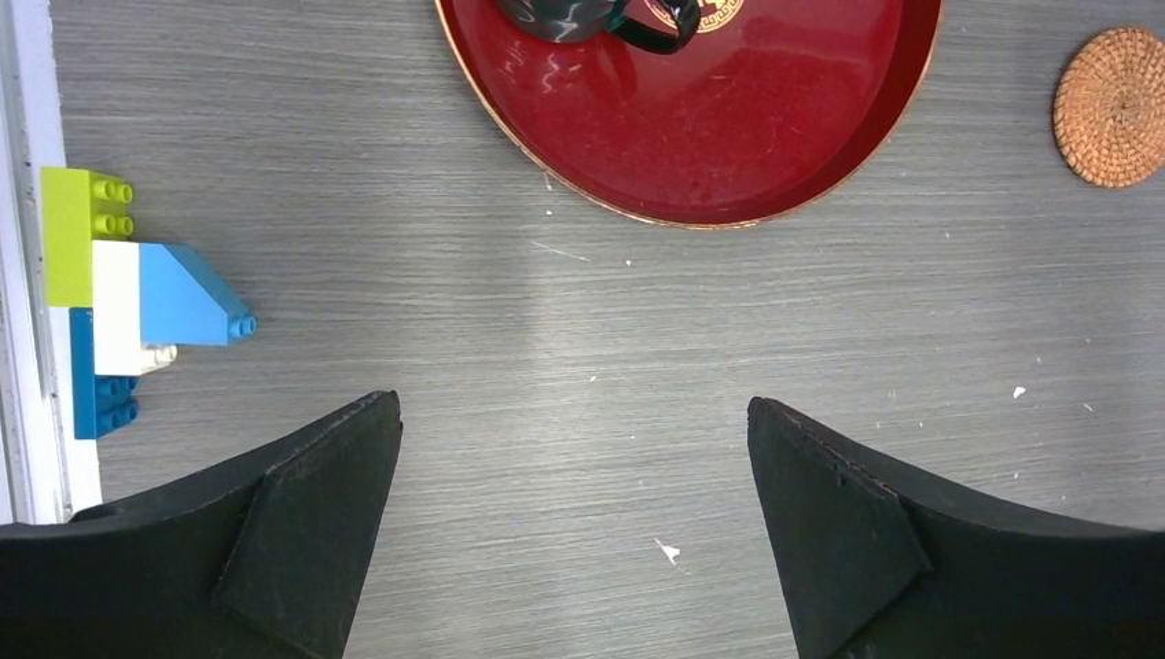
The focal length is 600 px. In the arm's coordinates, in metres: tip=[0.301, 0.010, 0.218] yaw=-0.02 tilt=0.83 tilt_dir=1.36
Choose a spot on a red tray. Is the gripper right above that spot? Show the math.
Red tray: pixel (705, 136)
Where the gripper would land: (508, 341)
Gap right in the image ≈ 0.118 m
Gap up in the image ≈ 0.121 m
Image right, in the arm's axes = (cos(yaw), sin(yaw)) = (cos(-0.02), sin(-0.02)) = (1.000, -0.020)
Image up, in the arm's axes = (-sin(yaw), cos(yaw)) = (0.020, 1.000)
Move = gap right × image right + gap up × image up = 0.118 × (1.000, -0.020) + 0.121 × (0.020, 1.000) = (0.120, 0.119) m
Goal = tip + move = (0.301, 0.010) + (0.120, 0.119) = (0.421, 0.129) m
Length of the move = √(0.120² + 0.119²) = 0.169 m
Lined up (within 0.02 m)? 0.169 ≥ 0.02, so no
